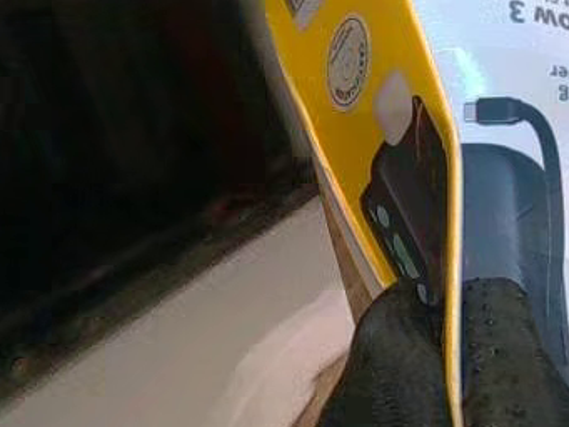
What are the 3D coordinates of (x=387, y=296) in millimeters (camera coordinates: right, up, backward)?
(14, -11, -90)

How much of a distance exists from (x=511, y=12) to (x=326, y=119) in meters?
0.04

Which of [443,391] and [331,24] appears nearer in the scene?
[443,391]

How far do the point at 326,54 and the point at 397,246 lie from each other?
0.04 metres

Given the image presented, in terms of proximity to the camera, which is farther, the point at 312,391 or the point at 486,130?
the point at 312,391

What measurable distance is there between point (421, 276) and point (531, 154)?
0.124ft

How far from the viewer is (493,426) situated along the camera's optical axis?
6.2 cm

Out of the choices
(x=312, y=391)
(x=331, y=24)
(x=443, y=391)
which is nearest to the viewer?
(x=443, y=391)

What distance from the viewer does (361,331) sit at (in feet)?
0.27

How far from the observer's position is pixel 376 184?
106mm

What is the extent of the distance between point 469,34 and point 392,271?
0.161ft

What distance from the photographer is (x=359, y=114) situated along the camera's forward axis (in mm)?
110

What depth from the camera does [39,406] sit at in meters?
0.85

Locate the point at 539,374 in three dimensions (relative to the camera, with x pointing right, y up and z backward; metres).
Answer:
(0.026, -0.017, -0.067)

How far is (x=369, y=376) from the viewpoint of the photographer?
6.9 cm

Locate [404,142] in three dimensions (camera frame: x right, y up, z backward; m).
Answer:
(0.018, 0.010, -0.100)

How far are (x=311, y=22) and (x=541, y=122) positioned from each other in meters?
0.04

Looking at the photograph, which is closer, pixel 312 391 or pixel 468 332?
pixel 468 332

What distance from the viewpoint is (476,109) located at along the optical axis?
0.12 metres

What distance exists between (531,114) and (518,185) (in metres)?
0.01

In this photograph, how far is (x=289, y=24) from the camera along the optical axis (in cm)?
12.5

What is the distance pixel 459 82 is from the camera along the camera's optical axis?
11.8 cm

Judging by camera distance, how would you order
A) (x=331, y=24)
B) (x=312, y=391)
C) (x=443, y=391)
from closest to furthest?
(x=443, y=391) < (x=331, y=24) < (x=312, y=391)
